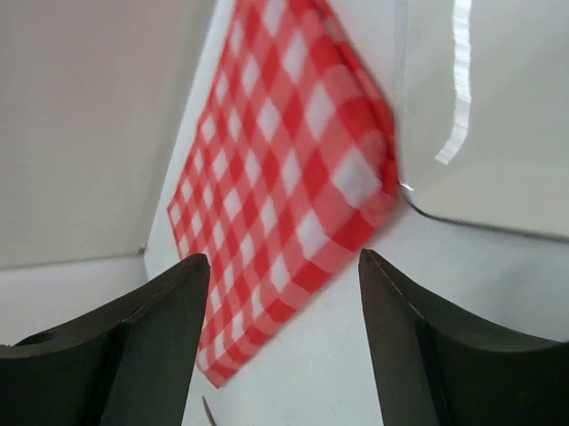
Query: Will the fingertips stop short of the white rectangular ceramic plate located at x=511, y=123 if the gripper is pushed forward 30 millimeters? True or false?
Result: true
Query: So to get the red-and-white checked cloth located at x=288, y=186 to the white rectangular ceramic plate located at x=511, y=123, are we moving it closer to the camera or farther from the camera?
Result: closer
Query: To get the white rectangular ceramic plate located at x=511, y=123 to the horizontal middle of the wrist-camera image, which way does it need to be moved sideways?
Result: left
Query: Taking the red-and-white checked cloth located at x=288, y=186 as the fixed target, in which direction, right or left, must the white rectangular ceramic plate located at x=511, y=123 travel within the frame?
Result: left
